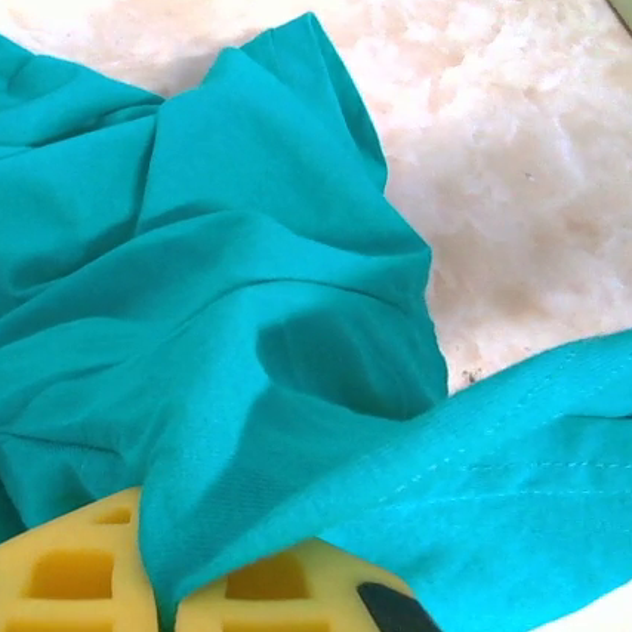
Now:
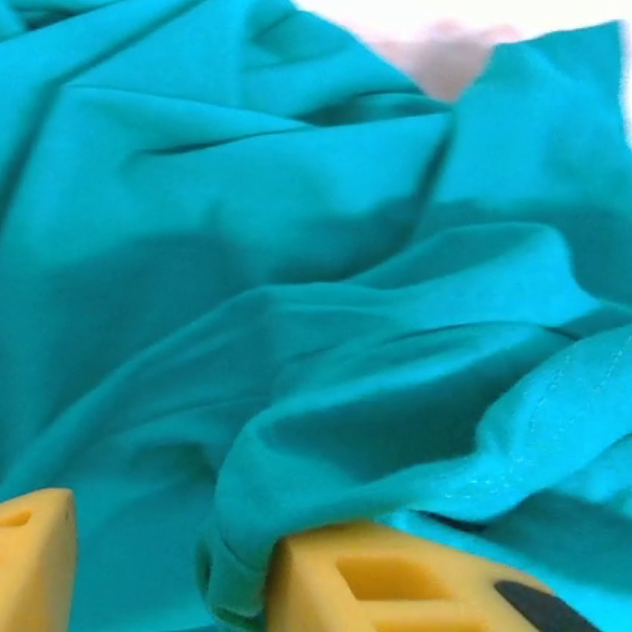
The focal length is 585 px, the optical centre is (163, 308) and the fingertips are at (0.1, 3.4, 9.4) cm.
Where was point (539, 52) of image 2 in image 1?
[243, 52]
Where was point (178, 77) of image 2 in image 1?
out of view
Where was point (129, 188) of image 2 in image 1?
out of view
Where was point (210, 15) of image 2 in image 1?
out of view
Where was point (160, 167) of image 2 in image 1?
out of view
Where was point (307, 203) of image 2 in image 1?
[37, 213]
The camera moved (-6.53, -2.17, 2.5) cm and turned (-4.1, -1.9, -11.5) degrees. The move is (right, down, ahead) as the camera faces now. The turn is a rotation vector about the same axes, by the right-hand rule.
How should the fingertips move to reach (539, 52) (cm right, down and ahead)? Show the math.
Same point in image 1: (243, 52)
Lens distortion: small
Without the rotation = (243, 52) rotated by (4.1, 1.9, 11.5) degrees = (322, 23)
Disparity in x = 322 − 539 = -217 px
Pixels from centre = 322 − 163 = 159 px
Depth = (focal length × move right − pixels from centre × move ahead) ÷ disparity = (585 × (-6.53) − 159 × 2.5) ÷ (-217) = (-3820.05 − 397.5) ÷ (-217) = -4217.55 ÷ (-217) = 19.4 cm
Right of the camera ≈ 12.7 cm
Down from the camera ≈ -8.6 cm
Offset = (right, down, depth) − fingertips = (12.7, -8.6, 19.4) − (0.1, 3.4, 9.4) = (12.6, -12.0, 10.0) cm
If I closed now, would that point be between the fingertips? no
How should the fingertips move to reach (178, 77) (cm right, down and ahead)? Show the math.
Same point in image 1: out of view, so can't triangulate
Depth ≈ 16.0 cm
Right of the camera = (x − centre x) × depth ÷ focal length = (178 − 163) × 16.0 ÷ 585 = 0.4 cm
Down from the camera = (y − centre y) × depth ÷ focal length = (77 − 308) × 16.0 ÷ 585 = -6.3 cm
Offset = (right, down, depth) − fingertips = (0.4, -6.3, 16.0) − (0.1, 3.4, 9.4) = (0.3, -9.7, 6.6) cm
If I closed now, would that point be between the fingertips? no
